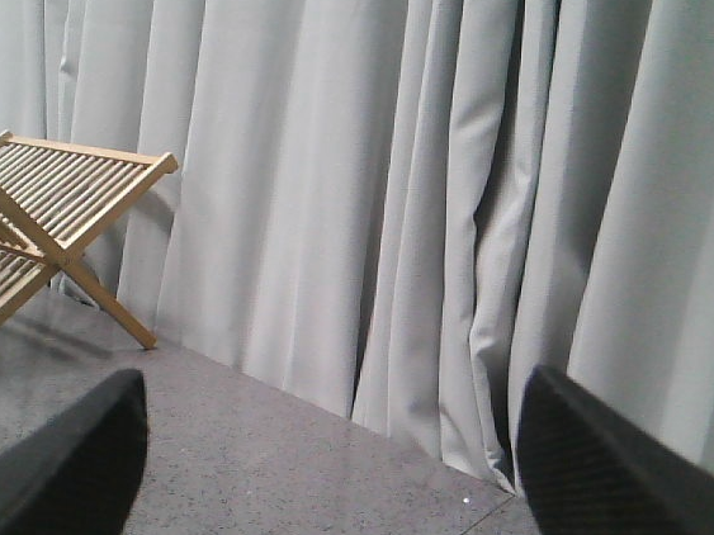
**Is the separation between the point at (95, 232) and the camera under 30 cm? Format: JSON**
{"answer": false}

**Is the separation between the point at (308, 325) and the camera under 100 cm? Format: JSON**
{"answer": true}

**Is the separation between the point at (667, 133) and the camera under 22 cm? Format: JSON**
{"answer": false}

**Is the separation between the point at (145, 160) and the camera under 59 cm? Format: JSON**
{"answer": false}

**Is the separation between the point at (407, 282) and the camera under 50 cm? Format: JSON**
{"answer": false}

